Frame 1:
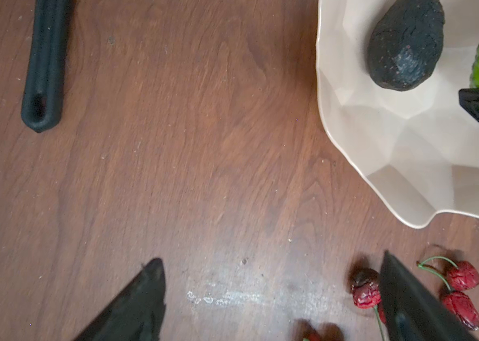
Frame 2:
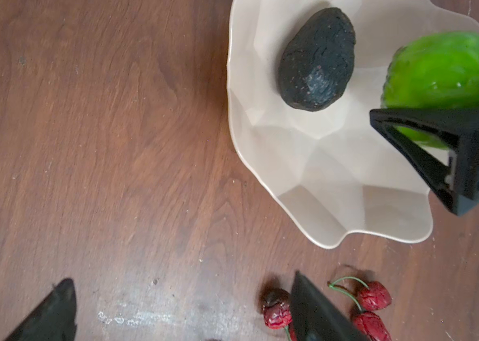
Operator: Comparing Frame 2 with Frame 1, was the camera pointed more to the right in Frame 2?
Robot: yes
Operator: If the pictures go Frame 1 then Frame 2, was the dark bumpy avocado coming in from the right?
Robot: yes
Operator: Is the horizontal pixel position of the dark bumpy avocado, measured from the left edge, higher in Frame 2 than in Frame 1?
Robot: no
